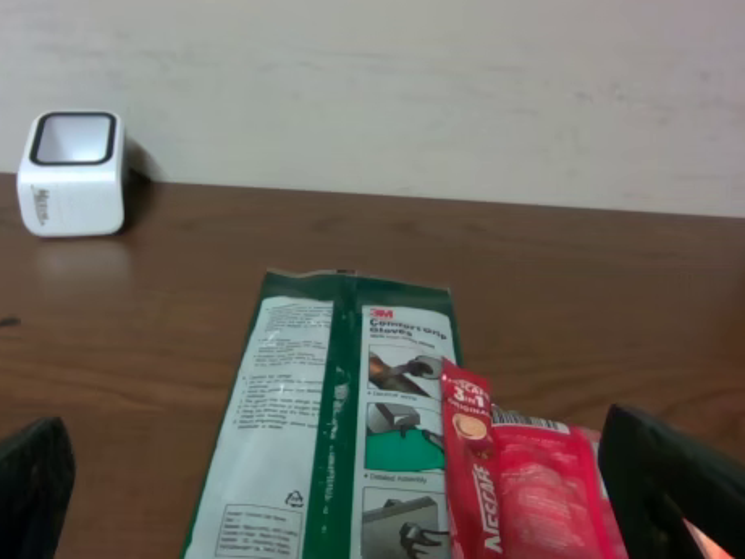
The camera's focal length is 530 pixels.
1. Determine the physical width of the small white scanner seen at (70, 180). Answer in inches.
roughly 4 in
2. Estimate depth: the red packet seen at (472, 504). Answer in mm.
That's 231 mm.
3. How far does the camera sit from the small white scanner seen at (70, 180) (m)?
0.45 m or so.
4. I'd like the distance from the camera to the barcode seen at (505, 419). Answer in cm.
I'd estimate 28 cm.
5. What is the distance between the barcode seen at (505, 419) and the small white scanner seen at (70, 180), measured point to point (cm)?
About 40 cm.
